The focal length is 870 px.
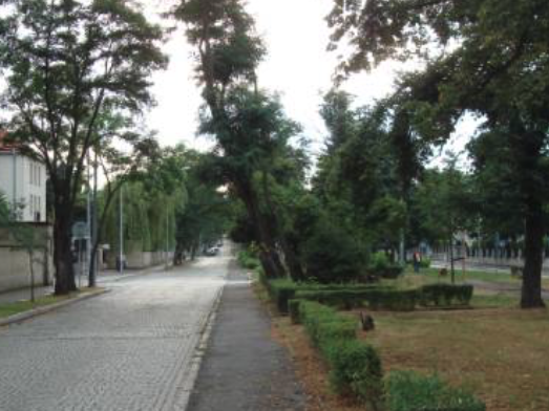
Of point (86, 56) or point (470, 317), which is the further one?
point (86, 56)

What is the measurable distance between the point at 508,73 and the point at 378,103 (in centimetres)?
518

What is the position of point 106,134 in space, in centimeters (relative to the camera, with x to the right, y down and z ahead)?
(-730, -308, 3733)

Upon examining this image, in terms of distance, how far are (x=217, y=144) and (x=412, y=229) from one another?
109 feet

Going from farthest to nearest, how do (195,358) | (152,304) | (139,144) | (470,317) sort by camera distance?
(139,144) > (152,304) > (470,317) > (195,358)

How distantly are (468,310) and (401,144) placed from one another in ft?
22.8

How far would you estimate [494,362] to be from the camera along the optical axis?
12712mm

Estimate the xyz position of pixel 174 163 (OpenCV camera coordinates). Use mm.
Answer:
(-4552, -1937, 39347)

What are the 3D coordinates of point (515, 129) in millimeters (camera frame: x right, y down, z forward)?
(5972, -1873, 22204)

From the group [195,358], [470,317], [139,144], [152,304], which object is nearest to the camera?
[195,358]

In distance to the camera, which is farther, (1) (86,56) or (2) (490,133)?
(1) (86,56)

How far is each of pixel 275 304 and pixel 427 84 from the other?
966 cm

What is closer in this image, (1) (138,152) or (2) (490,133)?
(2) (490,133)

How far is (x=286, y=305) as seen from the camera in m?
23.8

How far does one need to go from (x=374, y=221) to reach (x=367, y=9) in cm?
1885

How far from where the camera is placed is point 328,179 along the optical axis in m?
24.6

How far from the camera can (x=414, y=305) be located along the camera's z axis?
1000 inches

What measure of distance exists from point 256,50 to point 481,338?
17765mm

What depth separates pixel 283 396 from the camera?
416 inches

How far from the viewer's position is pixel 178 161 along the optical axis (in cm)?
3965

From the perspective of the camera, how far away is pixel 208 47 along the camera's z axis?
102 ft

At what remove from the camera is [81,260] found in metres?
69.1

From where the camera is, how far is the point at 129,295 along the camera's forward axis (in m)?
35.7
